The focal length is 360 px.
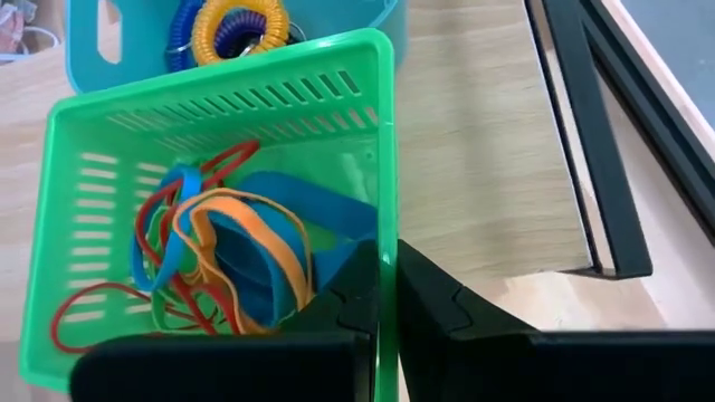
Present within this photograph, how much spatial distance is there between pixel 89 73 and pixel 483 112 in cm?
18.9

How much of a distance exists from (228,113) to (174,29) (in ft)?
0.296

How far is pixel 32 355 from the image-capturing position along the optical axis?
0.147 metres

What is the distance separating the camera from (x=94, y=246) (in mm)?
173

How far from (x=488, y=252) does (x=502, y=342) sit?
131 mm

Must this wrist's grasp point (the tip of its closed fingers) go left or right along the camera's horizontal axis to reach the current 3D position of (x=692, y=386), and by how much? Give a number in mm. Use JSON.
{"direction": "right", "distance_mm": 23}

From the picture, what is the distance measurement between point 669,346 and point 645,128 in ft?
1.111

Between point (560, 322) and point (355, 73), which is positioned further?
point (560, 322)

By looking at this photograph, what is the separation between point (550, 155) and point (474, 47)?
6.6 cm

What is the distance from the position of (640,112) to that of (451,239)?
236 millimetres

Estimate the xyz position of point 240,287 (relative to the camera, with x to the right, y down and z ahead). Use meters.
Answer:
(-0.048, 0.037, 0.153)

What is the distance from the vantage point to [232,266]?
6.06 inches

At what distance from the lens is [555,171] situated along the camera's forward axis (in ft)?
0.538

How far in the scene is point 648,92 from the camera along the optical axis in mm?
296

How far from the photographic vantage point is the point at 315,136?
17.2cm

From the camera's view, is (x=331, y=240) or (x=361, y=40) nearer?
(x=361, y=40)

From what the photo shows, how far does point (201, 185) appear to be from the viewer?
0.171m

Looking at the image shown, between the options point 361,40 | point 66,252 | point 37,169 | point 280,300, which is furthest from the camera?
point 37,169

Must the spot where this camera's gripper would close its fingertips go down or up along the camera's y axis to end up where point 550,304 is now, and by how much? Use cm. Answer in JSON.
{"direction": "down", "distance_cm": 6.4}

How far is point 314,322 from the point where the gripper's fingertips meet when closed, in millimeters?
51

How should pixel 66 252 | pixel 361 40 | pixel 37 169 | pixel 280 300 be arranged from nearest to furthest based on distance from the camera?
pixel 361 40 → pixel 280 300 → pixel 66 252 → pixel 37 169

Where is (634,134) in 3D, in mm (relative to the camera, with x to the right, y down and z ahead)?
(229, -54, 296)

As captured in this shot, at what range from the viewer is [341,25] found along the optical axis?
215 millimetres

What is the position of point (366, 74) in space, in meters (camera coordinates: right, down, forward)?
(0.004, -0.044, 0.128)

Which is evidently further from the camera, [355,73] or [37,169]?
[37,169]

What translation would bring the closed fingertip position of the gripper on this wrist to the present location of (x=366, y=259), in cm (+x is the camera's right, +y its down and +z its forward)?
(-0.7, -0.4, -1.9)

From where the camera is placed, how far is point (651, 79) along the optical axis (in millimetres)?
296
